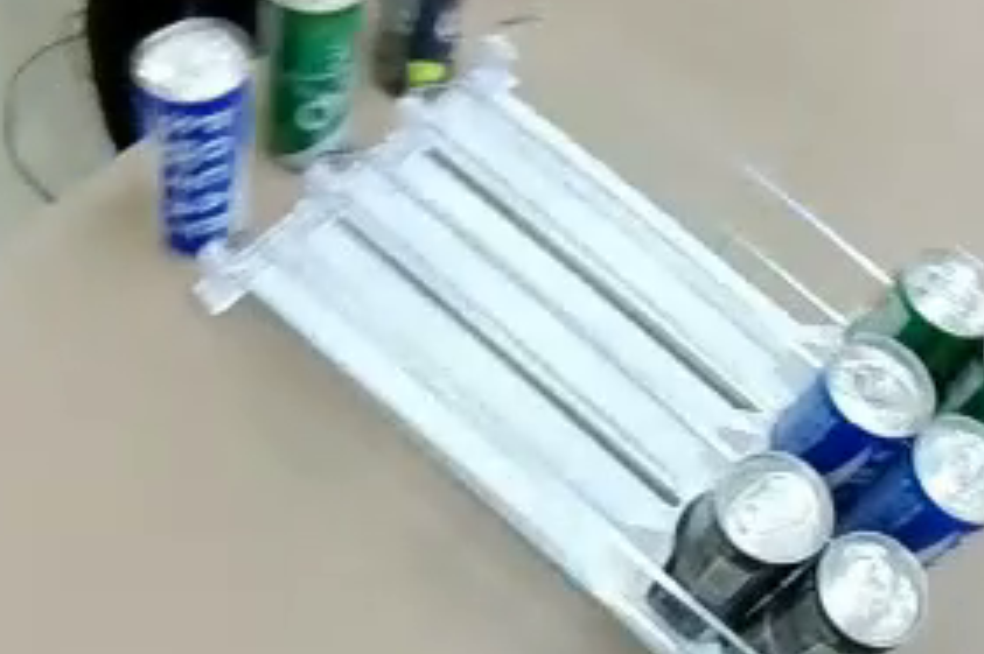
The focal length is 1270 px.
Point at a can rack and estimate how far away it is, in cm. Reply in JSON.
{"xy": [544, 323], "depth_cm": 68.3}
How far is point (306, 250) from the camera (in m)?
0.67
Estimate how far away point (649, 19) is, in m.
0.80
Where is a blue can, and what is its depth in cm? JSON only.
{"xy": [947, 487], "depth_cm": 53.1}
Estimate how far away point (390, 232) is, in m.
0.69
